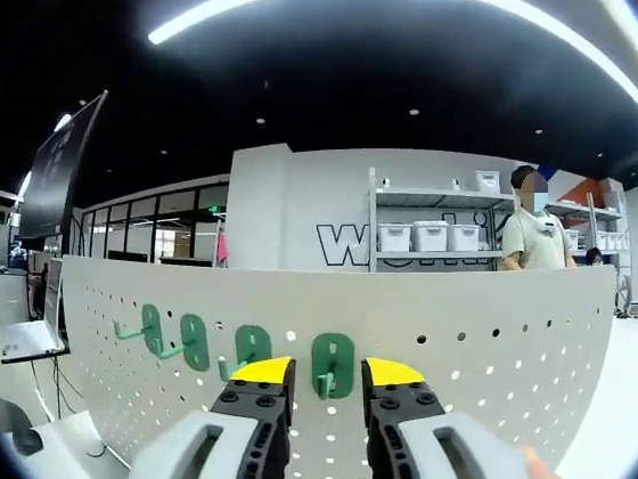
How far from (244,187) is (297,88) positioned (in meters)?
1.347

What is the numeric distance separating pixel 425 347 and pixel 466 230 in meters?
2.171

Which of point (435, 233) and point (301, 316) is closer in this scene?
point (301, 316)

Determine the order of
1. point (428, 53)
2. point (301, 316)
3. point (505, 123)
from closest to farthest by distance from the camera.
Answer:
point (301, 316) → point (428, 53) → point (505, 123)

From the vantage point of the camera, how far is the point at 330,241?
271.1 cm

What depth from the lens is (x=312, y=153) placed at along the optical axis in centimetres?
293.1

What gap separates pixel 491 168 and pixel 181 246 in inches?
190.21

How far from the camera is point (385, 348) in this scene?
124mm

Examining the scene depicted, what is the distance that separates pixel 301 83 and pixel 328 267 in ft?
6.357

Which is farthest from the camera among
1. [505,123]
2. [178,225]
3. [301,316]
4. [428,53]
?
[178,225]

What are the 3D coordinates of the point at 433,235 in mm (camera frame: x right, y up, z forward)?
(984, 39, 1914)

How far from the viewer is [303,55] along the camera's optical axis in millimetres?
1555

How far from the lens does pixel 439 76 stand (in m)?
1.590

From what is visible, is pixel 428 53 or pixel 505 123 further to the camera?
pixel 505 123

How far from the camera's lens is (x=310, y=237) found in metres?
2.758

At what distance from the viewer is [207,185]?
3.694 meters

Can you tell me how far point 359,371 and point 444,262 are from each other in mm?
2719

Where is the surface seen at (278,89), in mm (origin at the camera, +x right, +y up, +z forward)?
(-392, 1433, 1962)

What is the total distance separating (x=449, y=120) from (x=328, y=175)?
5.178 feet

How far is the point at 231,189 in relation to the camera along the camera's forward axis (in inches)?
110.77

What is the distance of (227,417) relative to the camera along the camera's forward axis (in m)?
0.050

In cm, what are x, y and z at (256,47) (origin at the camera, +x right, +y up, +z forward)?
(-50.6, 154.4, 143.0)

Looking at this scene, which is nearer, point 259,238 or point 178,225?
point 259,238
